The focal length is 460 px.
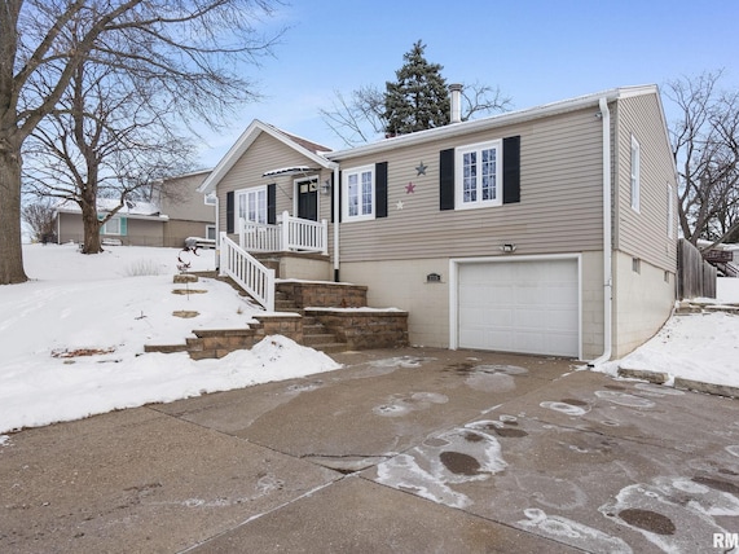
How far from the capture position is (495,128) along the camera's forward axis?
376 inches

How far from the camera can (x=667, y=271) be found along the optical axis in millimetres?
12853

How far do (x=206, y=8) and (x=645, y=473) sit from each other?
11.1m

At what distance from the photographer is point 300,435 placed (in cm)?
404

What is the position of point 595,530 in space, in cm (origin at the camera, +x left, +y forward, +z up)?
(-122, 251, -137)

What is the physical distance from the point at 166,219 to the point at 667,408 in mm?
28205

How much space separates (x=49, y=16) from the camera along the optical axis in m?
8.41

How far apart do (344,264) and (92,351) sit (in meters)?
6.65

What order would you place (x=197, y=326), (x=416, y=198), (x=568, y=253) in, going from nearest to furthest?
(x=197, y=326) < (x=568, y=253) < (x=416, y=198)

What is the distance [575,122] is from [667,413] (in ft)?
18.6

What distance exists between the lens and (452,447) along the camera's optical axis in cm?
376

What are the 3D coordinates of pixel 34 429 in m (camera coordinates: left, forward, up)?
(3.05, 4.12, -1.38)

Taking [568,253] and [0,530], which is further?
[568,253]

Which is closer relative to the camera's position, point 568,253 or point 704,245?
point 568,253

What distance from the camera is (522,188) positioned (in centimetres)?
915

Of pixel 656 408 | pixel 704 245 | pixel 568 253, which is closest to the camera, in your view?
pixel 656 408

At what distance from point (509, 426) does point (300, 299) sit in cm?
590

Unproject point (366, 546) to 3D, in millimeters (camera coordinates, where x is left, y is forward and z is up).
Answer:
(14, 2303, -1352)

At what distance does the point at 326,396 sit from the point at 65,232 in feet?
91.1

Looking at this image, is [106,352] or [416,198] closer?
[106,352]

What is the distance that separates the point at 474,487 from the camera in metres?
3.02

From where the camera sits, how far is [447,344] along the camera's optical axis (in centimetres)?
1007

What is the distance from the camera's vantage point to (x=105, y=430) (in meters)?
4.14
